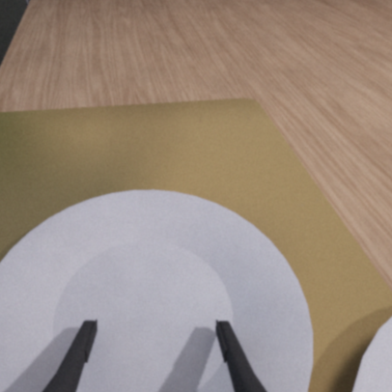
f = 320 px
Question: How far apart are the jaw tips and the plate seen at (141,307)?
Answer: 2 centimeters

